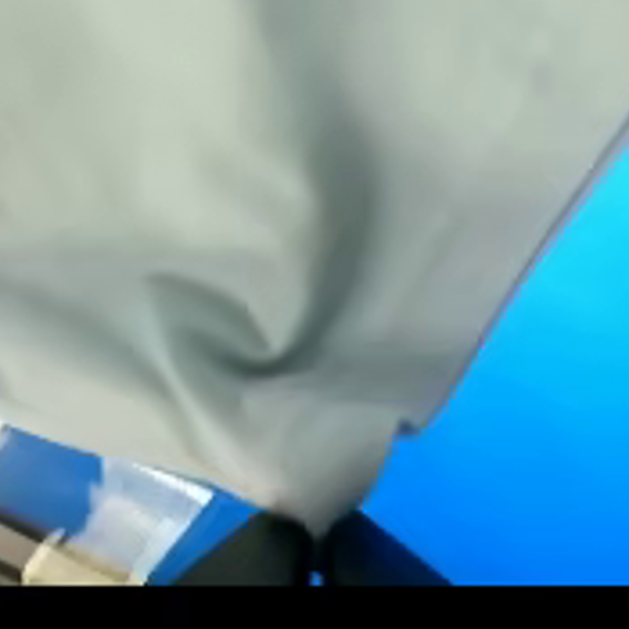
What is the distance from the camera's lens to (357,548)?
13.0cm

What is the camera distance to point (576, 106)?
0.517 feet

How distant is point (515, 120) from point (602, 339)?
0.173ft

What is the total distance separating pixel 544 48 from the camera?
15.4cm

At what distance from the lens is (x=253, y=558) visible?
123 millimetres

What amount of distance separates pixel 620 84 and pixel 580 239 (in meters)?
0.031

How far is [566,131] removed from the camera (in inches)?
6.30

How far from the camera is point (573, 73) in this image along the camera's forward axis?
0.155 m

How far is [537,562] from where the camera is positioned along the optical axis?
212mm

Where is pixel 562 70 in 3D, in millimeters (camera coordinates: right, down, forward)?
(45, -44, 155)

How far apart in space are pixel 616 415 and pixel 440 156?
0.074 m

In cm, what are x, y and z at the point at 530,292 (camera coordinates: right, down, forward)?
(4.5, -0.4, 17.8)

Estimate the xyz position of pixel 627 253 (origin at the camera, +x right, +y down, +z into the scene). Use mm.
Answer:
(62, -12, 171)

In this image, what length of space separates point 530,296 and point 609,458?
4.6 cm

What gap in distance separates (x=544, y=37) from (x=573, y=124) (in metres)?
0.017

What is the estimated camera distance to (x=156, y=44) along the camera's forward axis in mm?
161

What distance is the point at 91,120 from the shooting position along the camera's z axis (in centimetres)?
17.0

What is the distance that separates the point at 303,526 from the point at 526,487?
7.7 cm
